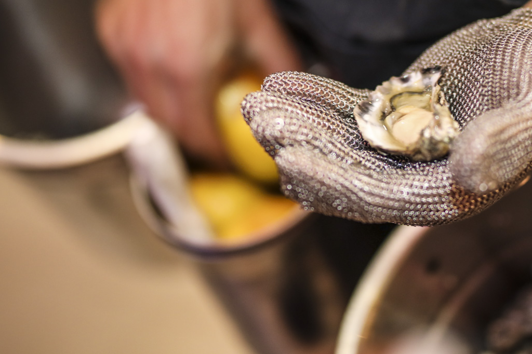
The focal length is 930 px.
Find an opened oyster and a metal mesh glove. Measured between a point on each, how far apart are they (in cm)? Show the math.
Opened oyster: pixel (409, 116), depth ≈ 51.5 cm
Metal mesh glove: pixel (480, 95), depth ≈ 52.9 cm
Gap in the image plane ≈ 4.3 cm
Depth gap = 52.9 − 51.5 = 1.4 cm
Straight-line distance = √(gap in the image plane² + depth gap²) = √(4.3² + 1.4²) = 4.5 cm
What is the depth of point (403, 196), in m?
0.496
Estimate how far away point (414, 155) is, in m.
0.509
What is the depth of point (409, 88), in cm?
54.1
